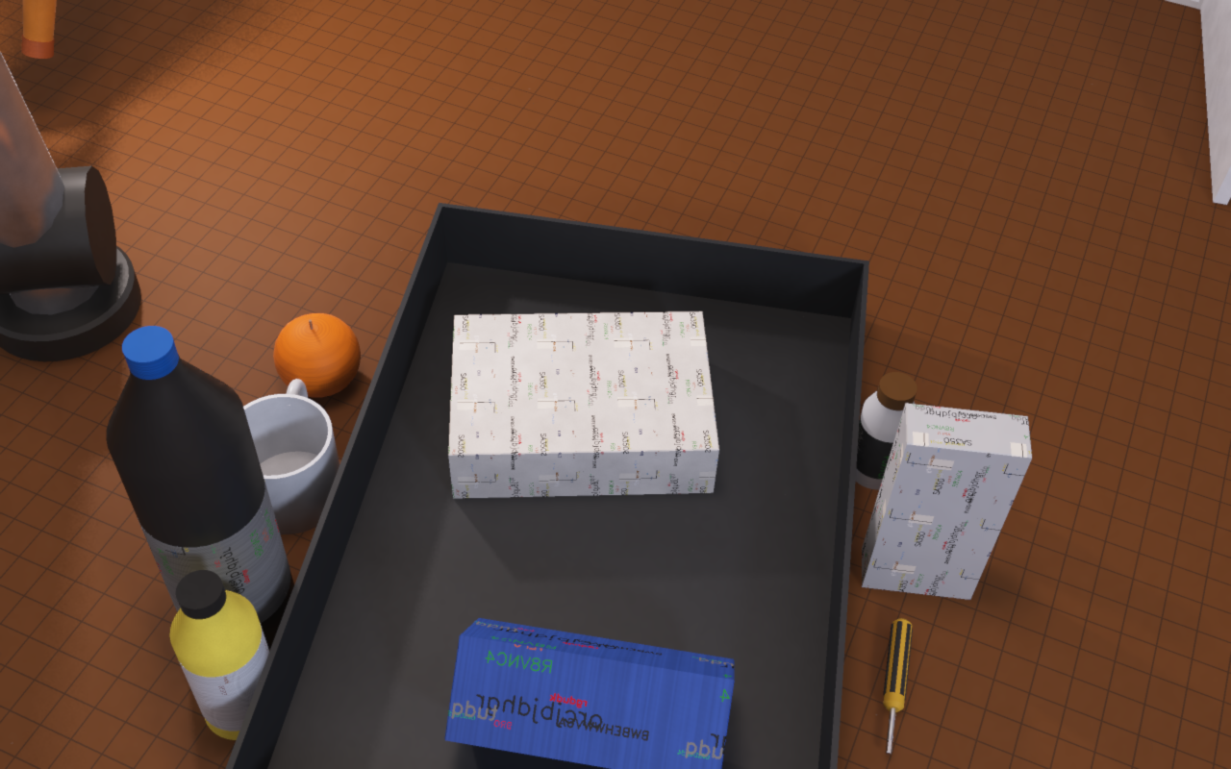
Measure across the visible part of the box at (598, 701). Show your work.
Actual size ~ 19.0 cm
Endpoints: (453, 678), (727, 722)
Apparent size = sqrt((727 - 453)**2 + (722 - 678)**2) = 278 px
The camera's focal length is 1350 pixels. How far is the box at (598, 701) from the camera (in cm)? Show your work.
Distance = focal length * actual size / apparent size = 1350 * 19.0 / 278 = 92.3 cm
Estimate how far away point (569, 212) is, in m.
1.361
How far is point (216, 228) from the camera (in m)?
1.332
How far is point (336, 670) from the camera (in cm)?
102.0
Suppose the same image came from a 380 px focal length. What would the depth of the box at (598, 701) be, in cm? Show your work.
Distance = focal length * actual size / apparent size = 380 * 19.0 / 278 = 26.0 cm
